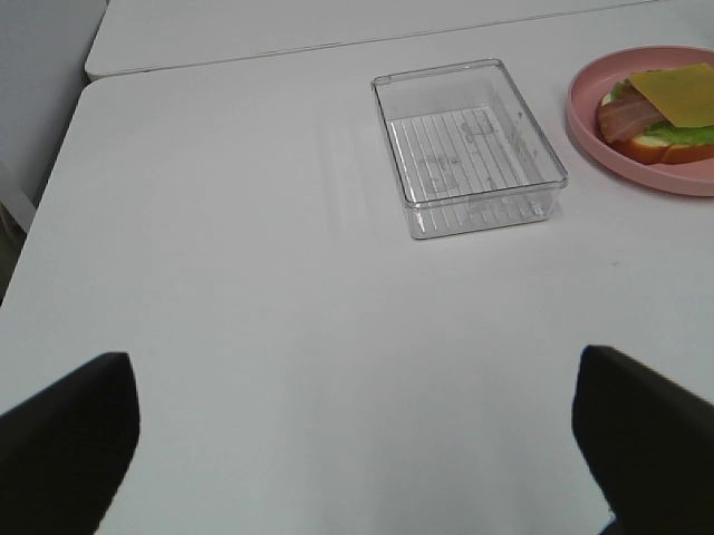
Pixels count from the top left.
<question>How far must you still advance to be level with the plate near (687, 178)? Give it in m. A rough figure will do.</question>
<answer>0.35 m</answer>
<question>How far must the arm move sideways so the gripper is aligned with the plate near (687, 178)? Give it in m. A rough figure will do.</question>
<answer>right by 0.28 m</answer>
